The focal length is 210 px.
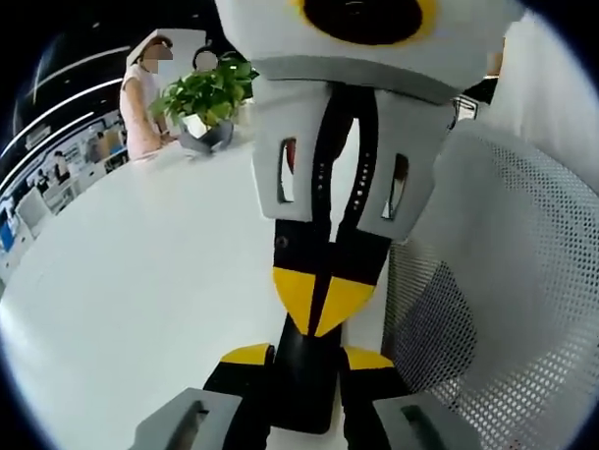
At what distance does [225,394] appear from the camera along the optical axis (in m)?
0.052

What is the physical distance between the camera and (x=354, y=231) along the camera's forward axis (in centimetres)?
8.6

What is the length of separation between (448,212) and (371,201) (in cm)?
14.8

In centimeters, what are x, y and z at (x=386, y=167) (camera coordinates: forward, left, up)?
(7.4, -3.4, 2.3)

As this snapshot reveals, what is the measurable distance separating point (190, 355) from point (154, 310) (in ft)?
0.196

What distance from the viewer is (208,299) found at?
15.3 centimetres

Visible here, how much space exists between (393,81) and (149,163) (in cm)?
80.2

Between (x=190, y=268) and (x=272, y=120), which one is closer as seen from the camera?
(x=272, y=120)

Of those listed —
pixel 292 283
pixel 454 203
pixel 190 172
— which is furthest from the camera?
pixel 190 172

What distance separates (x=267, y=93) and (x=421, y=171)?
69 millimetres

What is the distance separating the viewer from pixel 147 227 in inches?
9.69

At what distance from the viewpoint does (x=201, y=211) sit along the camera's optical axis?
0.884ft

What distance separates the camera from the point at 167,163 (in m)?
0.526

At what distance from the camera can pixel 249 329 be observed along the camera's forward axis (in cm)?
13.2

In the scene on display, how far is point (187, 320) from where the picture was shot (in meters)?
0.135

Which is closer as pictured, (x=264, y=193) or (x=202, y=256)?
(x=264, y=193)

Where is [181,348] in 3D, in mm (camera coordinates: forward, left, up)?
(114, 89, -87)

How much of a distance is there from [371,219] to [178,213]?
0.921 ft

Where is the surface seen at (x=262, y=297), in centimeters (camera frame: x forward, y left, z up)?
(15.5, 3.0, -5.7)

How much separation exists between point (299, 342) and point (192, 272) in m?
0.128

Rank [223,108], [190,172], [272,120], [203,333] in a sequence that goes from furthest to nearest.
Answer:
[223,108]
[190,172]
[203,333]
[272,120]

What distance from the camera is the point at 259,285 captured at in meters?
0.165
